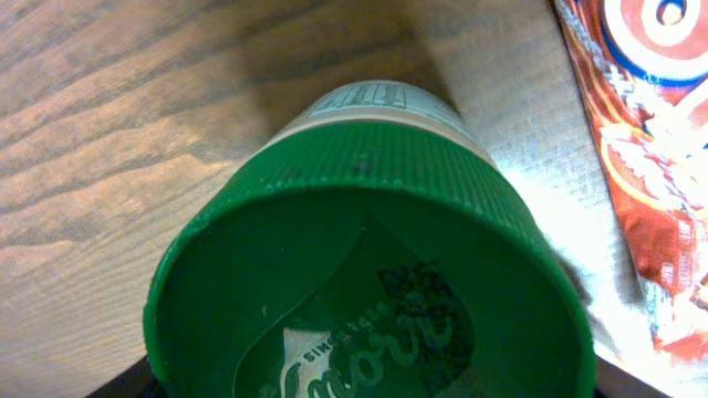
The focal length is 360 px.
pixel (576, 258) depth (from camera): 13.2 cm
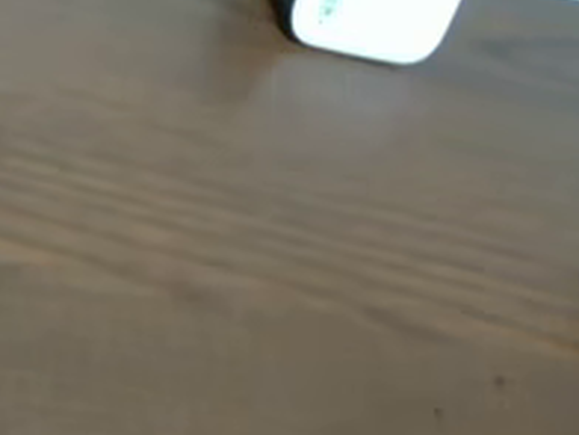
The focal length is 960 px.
pixel (441, 60) depth (from camera): 57.7 cm
